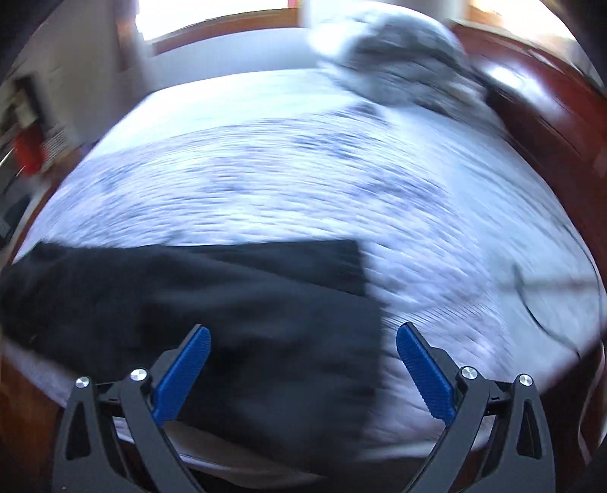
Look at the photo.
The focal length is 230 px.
Query: ok so the surface at 190,187 and the surface at 461,156, which one is further away from the camera in this shot
Result: The surface at 461,156.
Query: What is the distance between the camera and the surface at 365,153?
Result: About 17.3 inches.
Query: How far does the camera sit from the surface at 403,185?
Result: About 14.5 inches.
Query: The surface at 403,185 is how far from the surface at 444,329?
Result: About 10.0 inches.
Query: Tell me the distance from the viewpoint to the surface at 444,329.
Result: About 9.1 inches.
Query: Estimate the true distance between the surface at 235,140 and the surface at 305,134.
Result: About 6.8 inches.
Query: Along the viewing direction, how far away is the surface at 305,134?
Result: About 19.8 inches.
